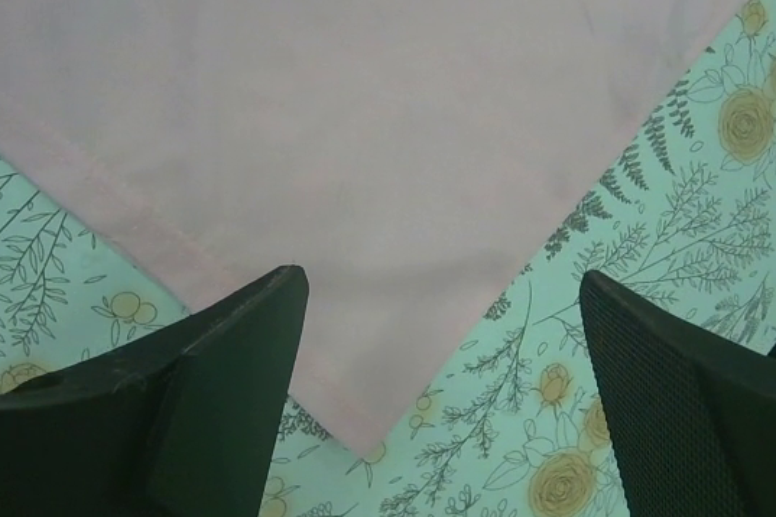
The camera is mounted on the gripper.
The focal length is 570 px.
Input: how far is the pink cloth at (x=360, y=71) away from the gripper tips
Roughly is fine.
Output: 117 millimeters
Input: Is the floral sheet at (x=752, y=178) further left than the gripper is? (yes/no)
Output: no
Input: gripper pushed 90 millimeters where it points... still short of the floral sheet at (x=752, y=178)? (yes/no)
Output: yes
